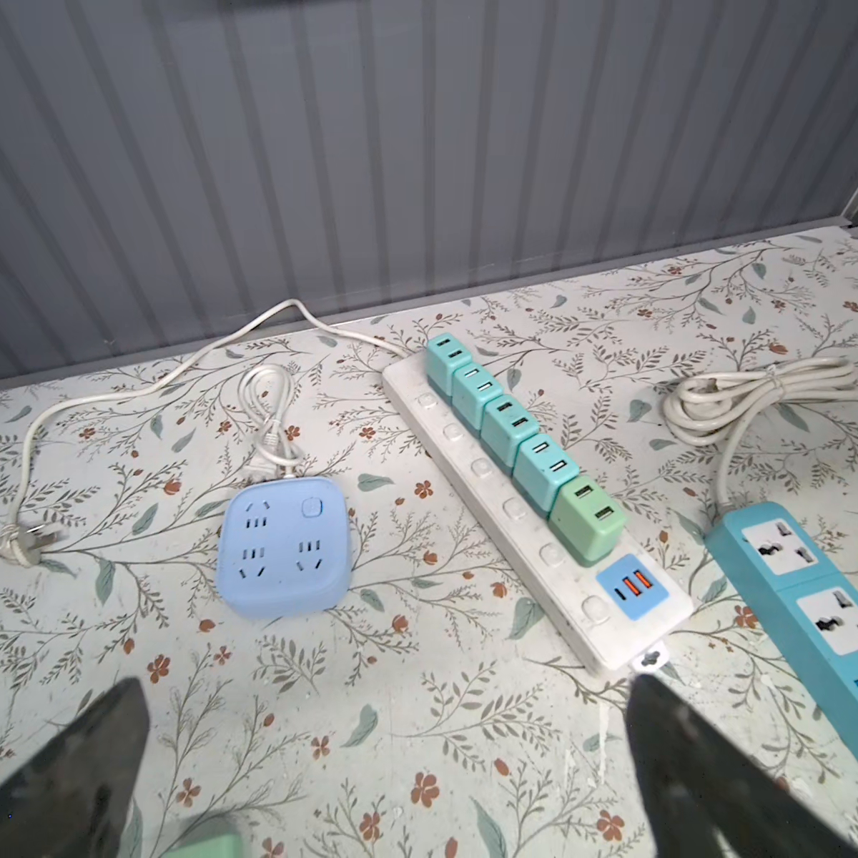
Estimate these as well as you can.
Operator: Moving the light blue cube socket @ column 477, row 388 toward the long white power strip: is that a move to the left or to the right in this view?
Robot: Right
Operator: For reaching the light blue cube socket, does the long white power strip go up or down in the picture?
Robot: Up
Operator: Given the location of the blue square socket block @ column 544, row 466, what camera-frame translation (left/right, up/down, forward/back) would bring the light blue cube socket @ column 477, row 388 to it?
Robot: Right 3.6 cm, down 5.4 cm, back 5.0 cm
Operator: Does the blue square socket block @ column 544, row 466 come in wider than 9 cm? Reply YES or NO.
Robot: NO
